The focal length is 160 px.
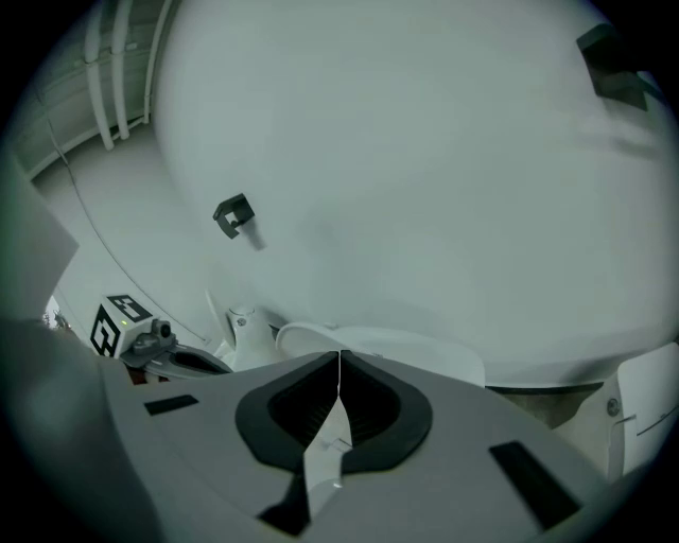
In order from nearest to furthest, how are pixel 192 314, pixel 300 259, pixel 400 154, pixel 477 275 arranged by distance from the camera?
pixel 400 154, pixel 477 275, pixel 300 259, pixel 192 314

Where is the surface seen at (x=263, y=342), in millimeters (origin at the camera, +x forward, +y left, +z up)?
(887, 470, -412)

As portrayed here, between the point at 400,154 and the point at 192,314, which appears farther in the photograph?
the point at 192,314

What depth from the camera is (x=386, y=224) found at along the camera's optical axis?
1.125 feet

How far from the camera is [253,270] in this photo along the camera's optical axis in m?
0.908

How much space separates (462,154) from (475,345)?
0.529 metres

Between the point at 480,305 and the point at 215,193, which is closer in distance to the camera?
the point at 480,305

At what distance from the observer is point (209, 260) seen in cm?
128.4

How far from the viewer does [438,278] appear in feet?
1.152

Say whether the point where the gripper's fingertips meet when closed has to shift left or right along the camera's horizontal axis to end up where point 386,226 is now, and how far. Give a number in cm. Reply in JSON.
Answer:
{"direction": "right", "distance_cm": 11.1}

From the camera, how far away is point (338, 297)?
0.612 meters

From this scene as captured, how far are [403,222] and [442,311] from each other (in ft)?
0.902

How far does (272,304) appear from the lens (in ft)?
3.586

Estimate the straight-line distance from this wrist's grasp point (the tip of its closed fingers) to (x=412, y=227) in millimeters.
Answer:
305

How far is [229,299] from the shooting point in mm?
1426

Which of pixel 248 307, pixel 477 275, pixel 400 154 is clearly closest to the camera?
pixel 400 154

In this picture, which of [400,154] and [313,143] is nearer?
[400,154]

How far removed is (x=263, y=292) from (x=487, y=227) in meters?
1.153

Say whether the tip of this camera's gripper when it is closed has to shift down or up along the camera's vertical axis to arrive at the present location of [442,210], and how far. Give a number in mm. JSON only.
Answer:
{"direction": "up", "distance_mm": 175}

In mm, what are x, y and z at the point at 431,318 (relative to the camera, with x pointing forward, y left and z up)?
(438, -274, -133)

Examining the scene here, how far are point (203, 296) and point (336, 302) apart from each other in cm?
141.1

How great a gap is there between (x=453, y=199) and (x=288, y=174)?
1.312ft

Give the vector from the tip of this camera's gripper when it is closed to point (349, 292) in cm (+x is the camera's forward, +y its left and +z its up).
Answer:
(45.2, -3.9, -0.8)

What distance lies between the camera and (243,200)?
1.759ft

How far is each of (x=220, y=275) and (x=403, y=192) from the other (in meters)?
1.696

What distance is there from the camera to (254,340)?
837mm

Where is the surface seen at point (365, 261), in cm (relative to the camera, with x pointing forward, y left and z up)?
(44.0, -6.9, 3.7)
